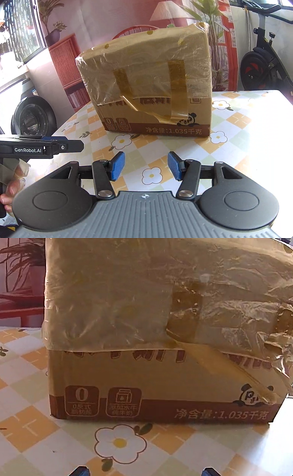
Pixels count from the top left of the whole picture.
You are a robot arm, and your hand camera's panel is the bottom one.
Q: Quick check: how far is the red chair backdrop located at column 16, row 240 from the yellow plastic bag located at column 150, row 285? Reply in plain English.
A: approx 51.9 centimetres
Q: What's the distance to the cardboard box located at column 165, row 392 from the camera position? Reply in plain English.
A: The depth is 30.3 centimetres.
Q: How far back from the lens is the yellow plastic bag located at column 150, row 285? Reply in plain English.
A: Its depth is about 23.8 centimetres.
